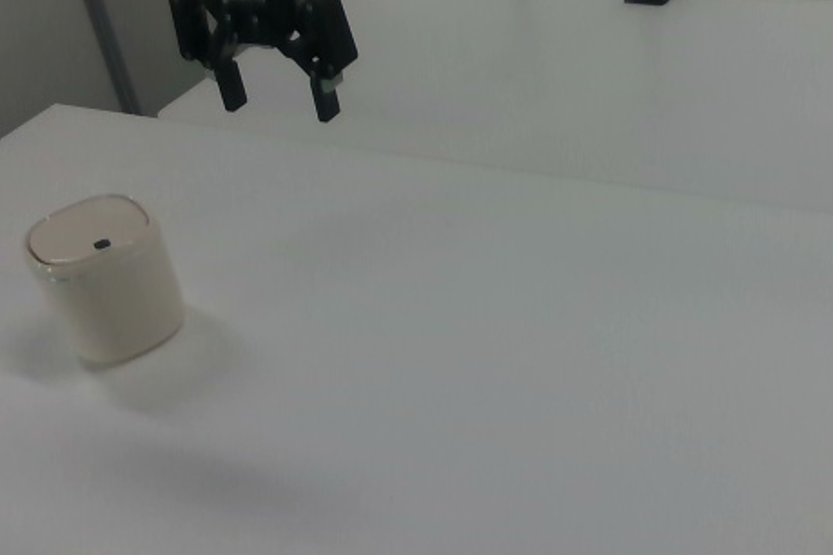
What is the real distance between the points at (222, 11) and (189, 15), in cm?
4.2
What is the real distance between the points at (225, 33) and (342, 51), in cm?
9.2
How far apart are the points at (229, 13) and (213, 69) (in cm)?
6.5
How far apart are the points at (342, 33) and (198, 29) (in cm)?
13.1
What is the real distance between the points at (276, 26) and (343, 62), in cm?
5.6
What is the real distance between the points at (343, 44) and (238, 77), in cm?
11.8
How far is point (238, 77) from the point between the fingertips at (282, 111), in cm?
4.9
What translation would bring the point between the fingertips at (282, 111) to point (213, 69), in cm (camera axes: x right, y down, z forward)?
-5.3, -3.2, -0.9
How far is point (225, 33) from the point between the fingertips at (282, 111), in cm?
7.8
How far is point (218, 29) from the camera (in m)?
0.839
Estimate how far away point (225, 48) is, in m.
0.854
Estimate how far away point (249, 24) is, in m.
0.830
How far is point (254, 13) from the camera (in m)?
0.811
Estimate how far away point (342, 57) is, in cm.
82.2
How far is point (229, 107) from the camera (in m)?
0.889
